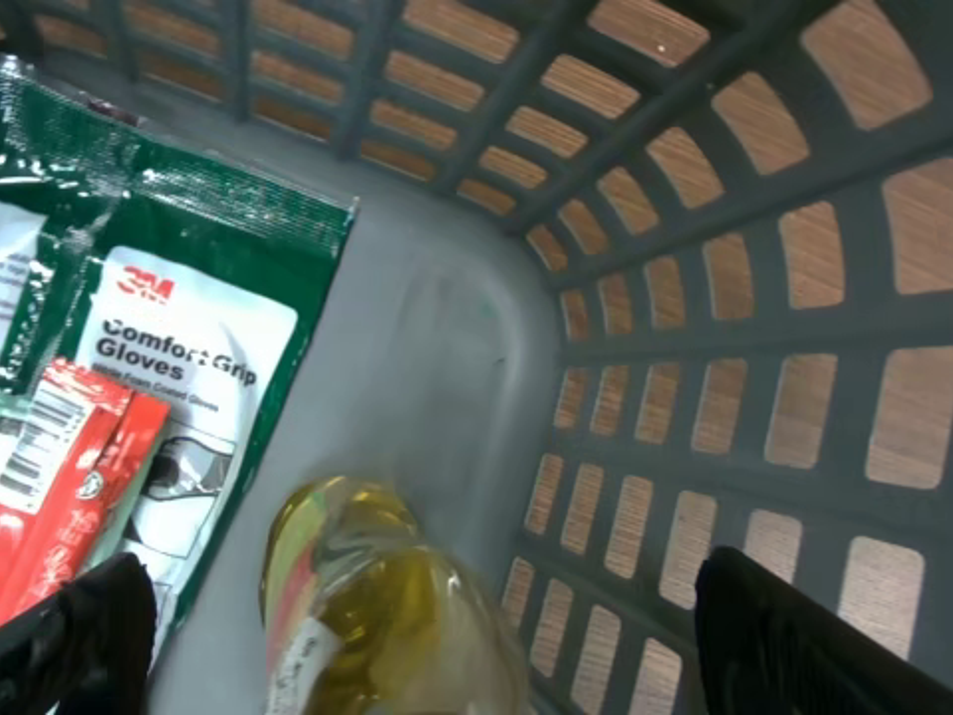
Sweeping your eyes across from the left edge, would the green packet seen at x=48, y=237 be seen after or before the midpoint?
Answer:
before
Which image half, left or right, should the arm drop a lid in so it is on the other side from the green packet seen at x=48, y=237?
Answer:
right
